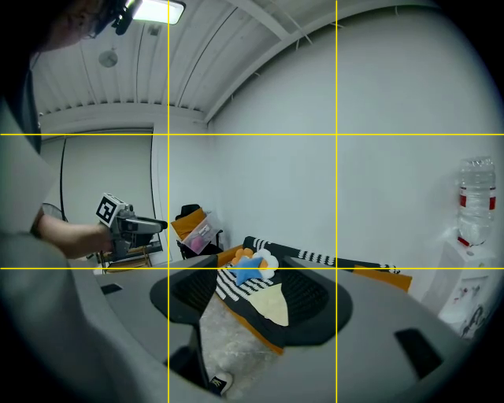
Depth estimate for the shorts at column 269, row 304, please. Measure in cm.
About 72.0 cm
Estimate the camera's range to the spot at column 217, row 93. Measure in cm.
About 158.8 cm
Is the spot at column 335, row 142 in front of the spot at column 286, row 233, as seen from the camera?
Yes
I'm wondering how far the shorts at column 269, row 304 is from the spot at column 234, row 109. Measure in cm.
About 241.2 cm
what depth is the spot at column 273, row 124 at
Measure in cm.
About 113.8 cm
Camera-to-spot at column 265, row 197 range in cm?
About 132.6 cm
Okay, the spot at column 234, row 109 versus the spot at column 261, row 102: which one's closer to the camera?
The spot at column 261, row 102
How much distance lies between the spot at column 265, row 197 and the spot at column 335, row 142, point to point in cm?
About 86.2 cm
